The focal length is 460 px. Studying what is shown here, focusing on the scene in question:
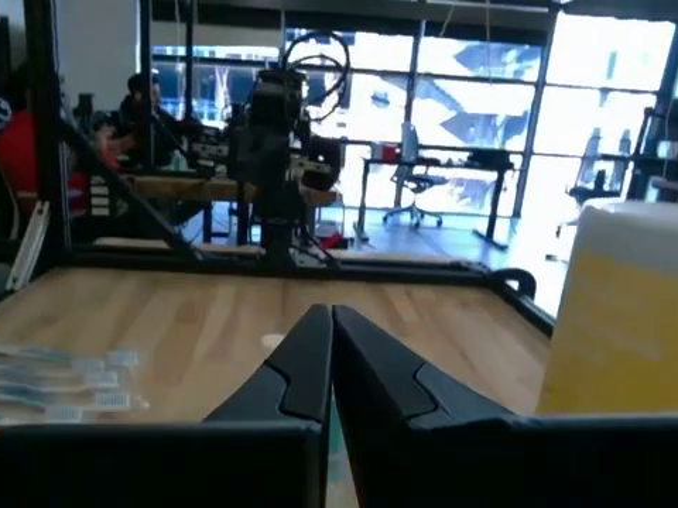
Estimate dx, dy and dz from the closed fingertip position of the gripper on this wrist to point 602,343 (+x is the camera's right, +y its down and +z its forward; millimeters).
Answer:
(164, 39, 195)

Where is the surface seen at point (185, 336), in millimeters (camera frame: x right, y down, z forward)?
(-182, 98, 532)

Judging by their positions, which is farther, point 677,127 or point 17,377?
point 677,127

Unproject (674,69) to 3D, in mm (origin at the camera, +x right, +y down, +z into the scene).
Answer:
(2817, -1557, 4140)

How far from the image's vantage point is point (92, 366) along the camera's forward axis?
437 mm

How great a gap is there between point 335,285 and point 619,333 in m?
0.478

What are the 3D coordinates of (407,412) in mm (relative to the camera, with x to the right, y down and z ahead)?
(9, 21, 62)

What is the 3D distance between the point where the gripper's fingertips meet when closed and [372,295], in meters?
0.608

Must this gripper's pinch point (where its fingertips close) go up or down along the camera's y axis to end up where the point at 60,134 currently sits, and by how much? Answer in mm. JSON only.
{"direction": "up", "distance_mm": 196}

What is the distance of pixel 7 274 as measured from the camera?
653 millimetres

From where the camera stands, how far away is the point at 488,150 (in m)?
4.423

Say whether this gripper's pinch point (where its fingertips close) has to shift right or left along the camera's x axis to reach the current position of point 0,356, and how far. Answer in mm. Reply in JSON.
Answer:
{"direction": "left", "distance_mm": 346}

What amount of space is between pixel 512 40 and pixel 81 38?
145.67 inches

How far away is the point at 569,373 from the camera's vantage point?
1.080 ft

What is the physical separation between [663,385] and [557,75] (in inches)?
187.52

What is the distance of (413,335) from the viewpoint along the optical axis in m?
0.597

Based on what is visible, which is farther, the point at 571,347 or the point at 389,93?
the point at 389,93

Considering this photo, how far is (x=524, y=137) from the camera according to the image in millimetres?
4563

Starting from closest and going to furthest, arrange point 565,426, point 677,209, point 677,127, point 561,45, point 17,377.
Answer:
point 565,426, point 677,209, point 17,377, point 677,127, point 561,45

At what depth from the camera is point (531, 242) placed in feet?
13.512

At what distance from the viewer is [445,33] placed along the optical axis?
4.269 meters

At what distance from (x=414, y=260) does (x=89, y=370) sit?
1.887ft

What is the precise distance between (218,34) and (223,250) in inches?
140.65

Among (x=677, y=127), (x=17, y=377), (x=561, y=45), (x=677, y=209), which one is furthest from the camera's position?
(x=561, y=45)

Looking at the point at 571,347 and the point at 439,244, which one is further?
the point at 439,244

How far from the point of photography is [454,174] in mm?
4509
